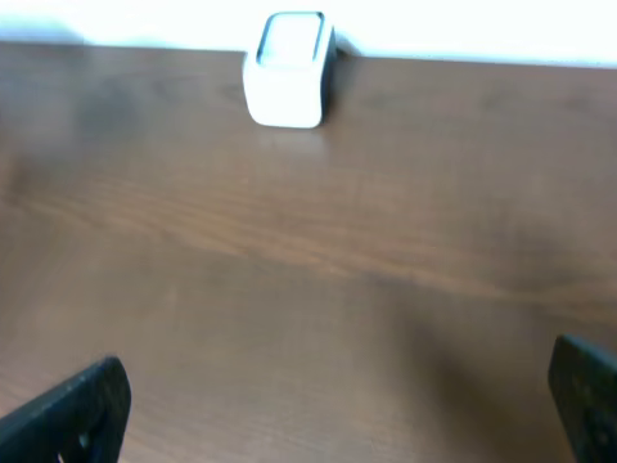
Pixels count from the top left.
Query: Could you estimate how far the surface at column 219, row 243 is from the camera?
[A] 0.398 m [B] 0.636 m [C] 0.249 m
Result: [A] 0.398 m
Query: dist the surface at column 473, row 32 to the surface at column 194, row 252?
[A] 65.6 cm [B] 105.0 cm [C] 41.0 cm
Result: [C] 41.0 cm
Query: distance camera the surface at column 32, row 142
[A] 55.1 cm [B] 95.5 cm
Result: [A] 55.1 cm
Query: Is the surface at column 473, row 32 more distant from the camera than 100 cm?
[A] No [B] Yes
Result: [A] No
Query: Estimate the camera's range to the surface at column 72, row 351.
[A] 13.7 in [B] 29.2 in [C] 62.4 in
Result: [A] 13.7 in
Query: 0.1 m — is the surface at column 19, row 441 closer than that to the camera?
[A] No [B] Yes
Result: [B] Yes
